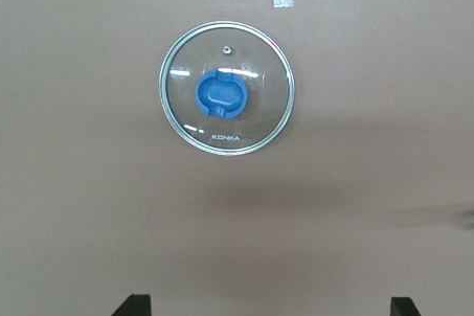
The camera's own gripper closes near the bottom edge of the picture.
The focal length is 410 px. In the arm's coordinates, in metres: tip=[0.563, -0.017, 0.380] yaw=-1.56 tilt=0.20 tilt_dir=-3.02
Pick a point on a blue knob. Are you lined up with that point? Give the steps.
Blue knob: pixel (222, 96)
Spot straight below the gripper: (282, 115)
Offset right in the picture ≈ -0.069 m
Offset up in the picture ≈ 0.034 m
Picture right, in the arm's axes = (cos(yaw), sin(yaw)) = (cos(-1.56), sin(-1.56)) = (0.011, -1.000)
Picture up, in the arm's axes = (-sin(yaw), cos(yaw)) = (1.000, 0.011)
Move = offset right × picture right + offset up × picture up = -0.069 × (0.011, -1.000) + 0.034 × (1.000, 0.011) = (0.033, 0.069) m
New position = tip + move = (0.563, -0.017) + (0.033, 0.069) = (0.596, 0.052) m
Length of the move = √(0.033² + 0.069²) = 0.076 m
Lined up (within 0.02 m)? 0.076 ≥ 0.02, so no
